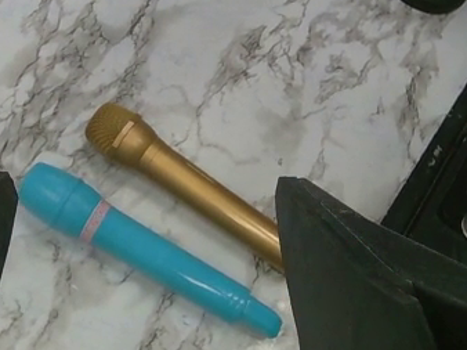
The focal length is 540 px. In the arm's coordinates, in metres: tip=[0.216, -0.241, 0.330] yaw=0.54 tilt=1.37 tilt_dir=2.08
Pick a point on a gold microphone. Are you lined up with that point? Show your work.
Gold microphone: pixel (118, 132)
Where the gripper would land if lowered straight down: (102, 334)
Offset right in the picture ≈ 0.002 m
Offset up in the picture ≈ 0.151 m
Picture right, in the arm's axes = (cos(yaw), sin(yaw)) = (cos(0.54), sin(0.54)) = (0.858, 0.514)
Picture up, in the arm's axes = (-sin(yaw), cos(yaw)) = (-0.514, 0.858)
Move = offset right × picture right + offset up × picture up = 0.002 × (0.858, 0.514) + 0.151 × (-0.514, 0.858) = (-0.076, 0.131) m
Goal = tip + move = (0.216, -0.241) + (-0.076, 0.131) = (0.140, -0.110) m
Length of the move = √((-0.076)² + 0.131²) = 0.151 m
Lined up (within 0.02 m)? 0.151 ≥ 0.02, so no
